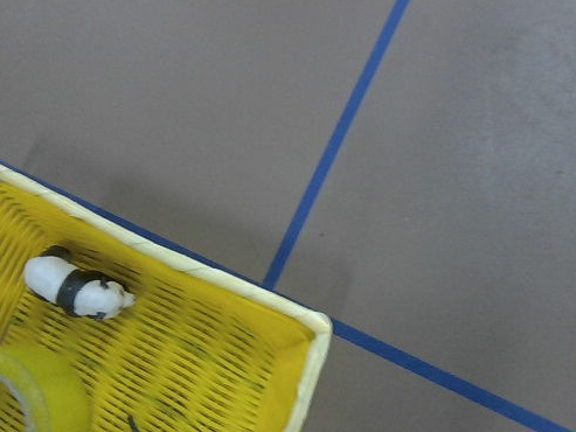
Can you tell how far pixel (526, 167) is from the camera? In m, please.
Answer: 0.379 metres
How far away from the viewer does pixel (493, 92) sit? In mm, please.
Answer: 397 millimetres
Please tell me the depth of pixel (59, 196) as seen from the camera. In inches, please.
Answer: 14.8 inches
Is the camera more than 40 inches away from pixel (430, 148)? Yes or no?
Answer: no
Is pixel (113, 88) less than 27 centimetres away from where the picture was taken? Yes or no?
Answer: no
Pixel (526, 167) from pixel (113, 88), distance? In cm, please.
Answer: 34.0 centimetres
